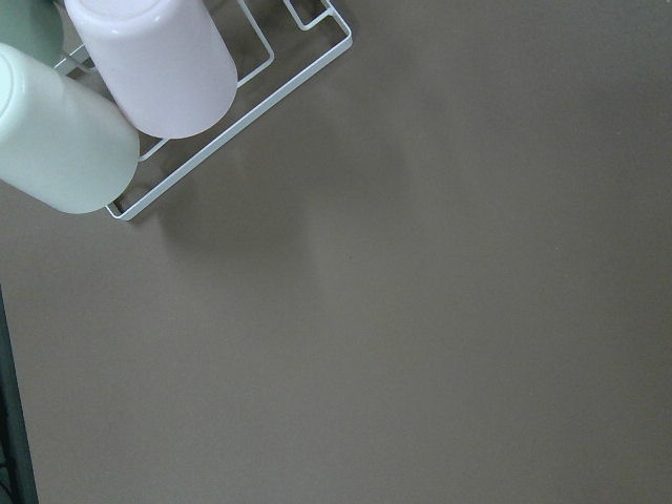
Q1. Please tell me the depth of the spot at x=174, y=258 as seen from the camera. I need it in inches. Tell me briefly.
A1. That's 15.1 in.

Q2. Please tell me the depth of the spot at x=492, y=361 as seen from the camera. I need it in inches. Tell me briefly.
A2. That's 13.9 in.

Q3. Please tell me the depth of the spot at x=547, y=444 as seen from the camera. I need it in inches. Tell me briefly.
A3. That's 13.7 in.

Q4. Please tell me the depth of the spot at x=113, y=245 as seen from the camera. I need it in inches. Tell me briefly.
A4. That's 15.3 in.

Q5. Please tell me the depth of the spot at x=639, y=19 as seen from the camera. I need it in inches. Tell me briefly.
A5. That's 13.9 in.

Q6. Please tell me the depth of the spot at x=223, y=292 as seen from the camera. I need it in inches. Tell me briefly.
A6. That's 14.8 in.

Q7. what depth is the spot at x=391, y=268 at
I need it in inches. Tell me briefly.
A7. I'd estimate 14.3 in.

